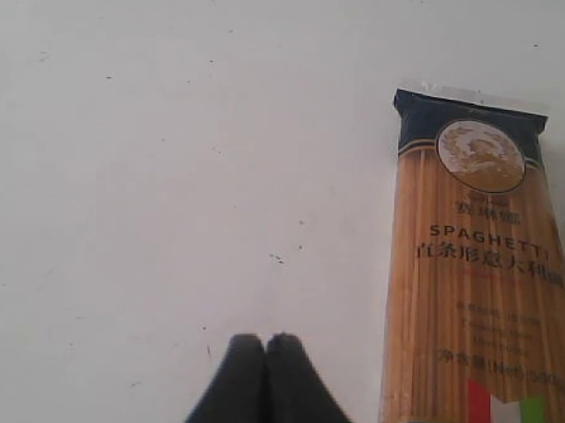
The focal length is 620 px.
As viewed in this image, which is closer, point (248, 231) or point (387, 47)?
point (248, 231)

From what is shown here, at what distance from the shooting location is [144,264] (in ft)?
1.050

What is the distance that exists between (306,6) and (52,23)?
0.226 m

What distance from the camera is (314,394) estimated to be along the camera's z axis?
92 millimetres

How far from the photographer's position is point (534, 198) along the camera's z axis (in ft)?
1.150

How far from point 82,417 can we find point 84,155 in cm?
18.0

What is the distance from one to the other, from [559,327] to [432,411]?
0.266ft

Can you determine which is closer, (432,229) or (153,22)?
(432,229)

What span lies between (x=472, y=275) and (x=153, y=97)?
25.5 centimetres

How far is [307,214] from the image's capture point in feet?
1.191

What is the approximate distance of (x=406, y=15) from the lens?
23.08 inches

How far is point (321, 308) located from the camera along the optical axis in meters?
0.310

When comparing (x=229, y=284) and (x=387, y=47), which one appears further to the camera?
(x=387, y=47)

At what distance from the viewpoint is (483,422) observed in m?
0.244

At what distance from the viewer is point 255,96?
45.5 centimetres

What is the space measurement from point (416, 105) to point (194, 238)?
0.180 metres

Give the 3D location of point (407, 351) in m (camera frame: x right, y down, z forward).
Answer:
(0.054, 0.061, 0.271)

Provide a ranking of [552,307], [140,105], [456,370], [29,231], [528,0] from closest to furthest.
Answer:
1. [456,370]
2. [552,307]
3. [29,231]
4. [140,105]
5. [528,0]

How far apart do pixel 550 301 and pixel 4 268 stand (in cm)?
26.4

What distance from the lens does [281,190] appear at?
0.377 m

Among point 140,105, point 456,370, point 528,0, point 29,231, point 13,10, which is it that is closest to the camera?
point 456,370

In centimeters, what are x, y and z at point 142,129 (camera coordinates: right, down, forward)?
(-9.3, -5.5, 41.0)

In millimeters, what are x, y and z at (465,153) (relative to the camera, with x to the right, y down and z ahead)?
(108, -34, 372)
